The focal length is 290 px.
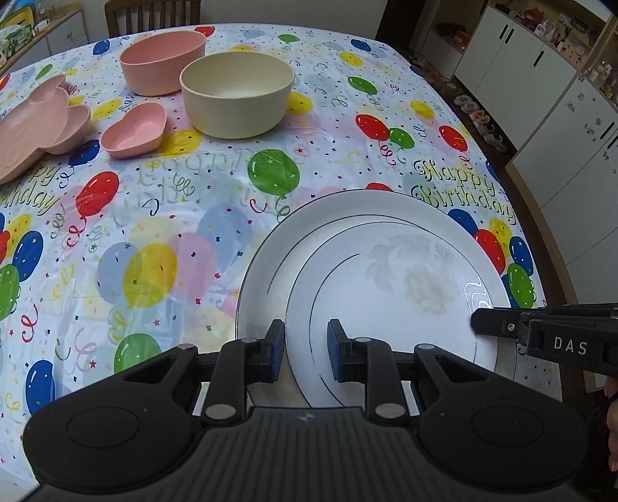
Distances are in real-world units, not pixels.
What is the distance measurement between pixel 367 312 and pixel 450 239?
9.1 centimetres

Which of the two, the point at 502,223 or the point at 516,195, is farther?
the point at 516,195

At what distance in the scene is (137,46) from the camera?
254mm

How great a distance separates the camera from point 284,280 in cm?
17.0

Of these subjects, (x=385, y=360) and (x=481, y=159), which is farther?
(x=481, y=159)

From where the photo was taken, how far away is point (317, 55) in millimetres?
381

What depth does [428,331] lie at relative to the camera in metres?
0.175

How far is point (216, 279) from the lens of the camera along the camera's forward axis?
0.631ft

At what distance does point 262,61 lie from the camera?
25.8 centimetres

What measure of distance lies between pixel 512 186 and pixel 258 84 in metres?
1.949

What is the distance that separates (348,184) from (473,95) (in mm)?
2416

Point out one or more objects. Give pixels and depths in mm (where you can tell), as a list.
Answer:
- cream bowl (235, 98): 204 mm
- wooden chair (153, 14)
- pink heart dish (133, 129): 241 mm
- balloon-printed cloth (154, 231): 200 mm
- smaller white plate (393, 293): 183 mm
- pink bowl (162, 62): 231 mm

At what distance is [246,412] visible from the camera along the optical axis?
0.063 meters

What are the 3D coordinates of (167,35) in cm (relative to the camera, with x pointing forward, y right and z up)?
(27.1, -18.8, 30.2)

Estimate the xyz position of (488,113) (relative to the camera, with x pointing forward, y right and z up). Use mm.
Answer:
(1734, 1434, 1130)

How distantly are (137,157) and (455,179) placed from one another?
1.099 feet

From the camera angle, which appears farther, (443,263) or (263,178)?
(263,178)

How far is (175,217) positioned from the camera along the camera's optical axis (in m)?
0.209
